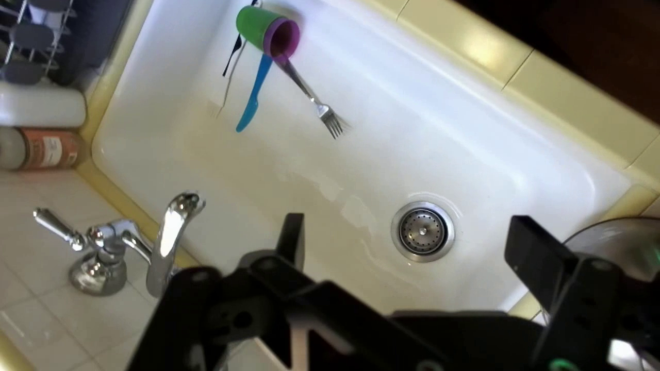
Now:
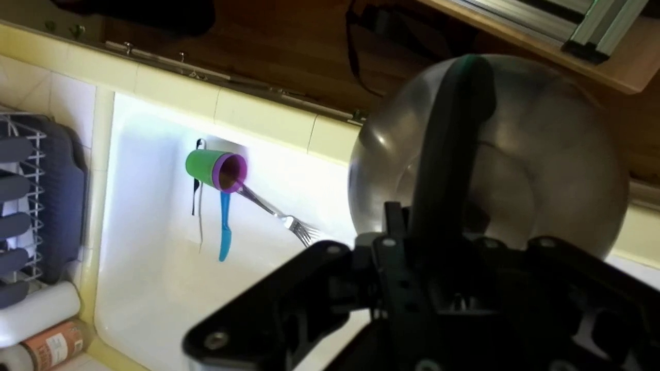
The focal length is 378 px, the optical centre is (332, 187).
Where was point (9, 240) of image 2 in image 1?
[35, 11]
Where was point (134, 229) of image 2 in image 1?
[163, 63]
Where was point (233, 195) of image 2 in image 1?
[273, 67]
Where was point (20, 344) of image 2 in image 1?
[18, 129]
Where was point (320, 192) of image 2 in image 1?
[368, 90]
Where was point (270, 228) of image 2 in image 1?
[301, 112]
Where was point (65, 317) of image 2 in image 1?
[67, 124]
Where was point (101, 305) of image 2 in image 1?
[105, 129]
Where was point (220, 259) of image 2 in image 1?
[237, 130]
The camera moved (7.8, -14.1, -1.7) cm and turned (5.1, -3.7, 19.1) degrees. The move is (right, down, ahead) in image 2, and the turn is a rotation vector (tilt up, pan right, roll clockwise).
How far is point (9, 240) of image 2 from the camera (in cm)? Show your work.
Match in image 1: (35, 11)
Lens distortion: small
Corrected for the turn = (35, 11) rotated by (-5.1, 3.7, -19.1) degrees = (47, 151)
Parallax in y = 151 - 240 = -89 px
Pixels from centre = 151 - 187 = -36 px
Depth = (focal length * move down - pixels from centre * move ahead) / parallax = (378 * (-14.1) - (-36) * (-1.7)) / (-89) = (-5329.8 - 61.2) / (-89) = -5391 / (-89) = 60.6 cm
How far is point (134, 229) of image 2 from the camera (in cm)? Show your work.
Match in image 1: (163, 63)
Lens distortion: small
Corrected for the turn = (163, 63) rotated by (-5.1, 3.7, -19.1) degrees = (170, 156)
Parallax in y = 156 - 229 = -73 px
Pixels from centre = 156 - 187 = -31 px
Depth = (focal length * move down - pixels from centre * move ahead) / parallax = (378 * (-14.1) - (-31) * (-1.7)) / (-73) = (-5329.8 - 52.7) / (-73) = -5382.5 / (-73) = 73.7 cm
